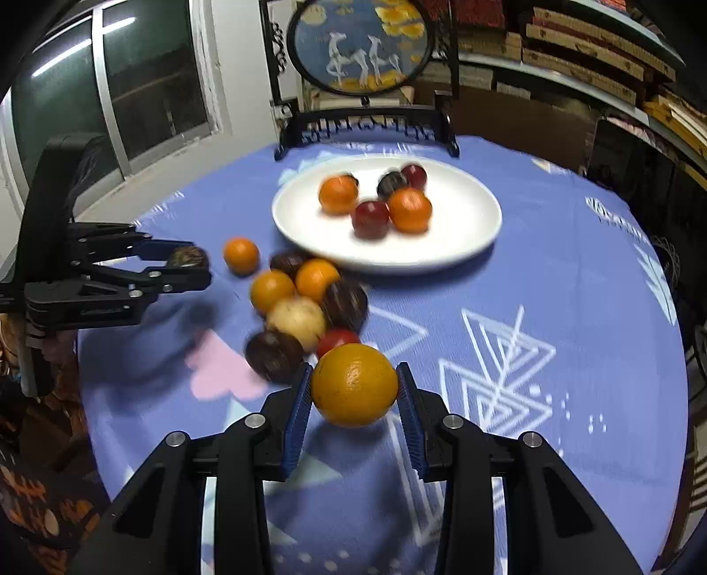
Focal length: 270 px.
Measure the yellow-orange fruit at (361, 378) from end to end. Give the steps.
True size: about 3.5 cm
Endpoints: (318, 410), (388, 360)
Size in pixels = sqrt((388 - 318)^2 + (410 - 360)^2) = 86 px
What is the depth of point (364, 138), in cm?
54.4
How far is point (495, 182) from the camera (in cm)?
38.2
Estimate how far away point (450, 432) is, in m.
0.068
